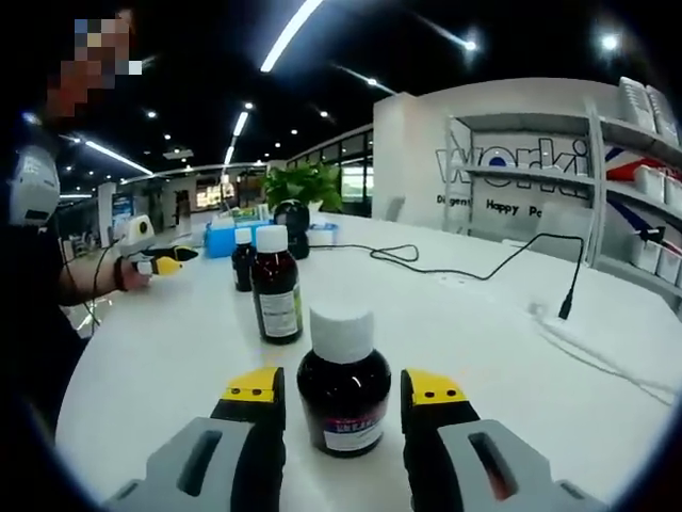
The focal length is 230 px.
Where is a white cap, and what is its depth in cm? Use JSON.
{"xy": [342, 328], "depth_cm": 8.3}
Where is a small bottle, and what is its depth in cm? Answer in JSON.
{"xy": [242, 256], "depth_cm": 32.4}
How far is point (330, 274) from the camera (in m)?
0.429
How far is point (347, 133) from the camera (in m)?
4.324
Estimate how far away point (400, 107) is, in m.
2.508
